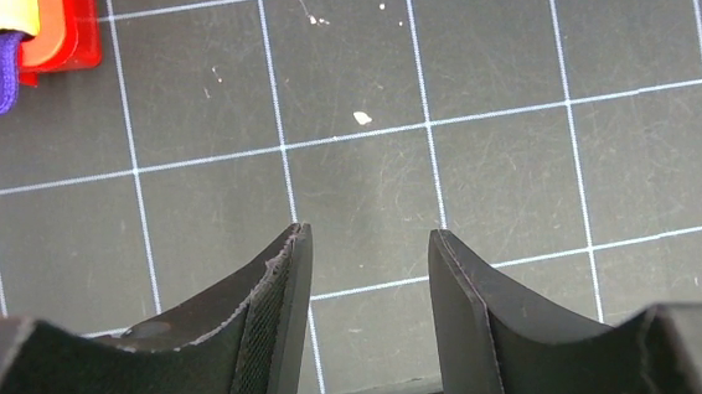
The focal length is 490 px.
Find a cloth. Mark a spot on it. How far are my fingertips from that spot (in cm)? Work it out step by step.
Where the fingertips would meet: at (369, 237), depth: about 14.9 cm
Cloth: at (0, 45), depth: about 25.3 cm
Ahead = object depth - fingertip depth = 25.3 - 14.9 = 10.4 cm
Right of the fingertips: about -19.6 cm
Down from the fingertips: about -8.8 cm
Distance = sqrt(ahead^2 + right^2 + down^2) = sqrt(10.4^2 + (-19.6)^2 + (-8.8)^2) = 23.9 cm
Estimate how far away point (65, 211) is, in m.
0.336
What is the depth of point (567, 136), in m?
0.354
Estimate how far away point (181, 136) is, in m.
0.340
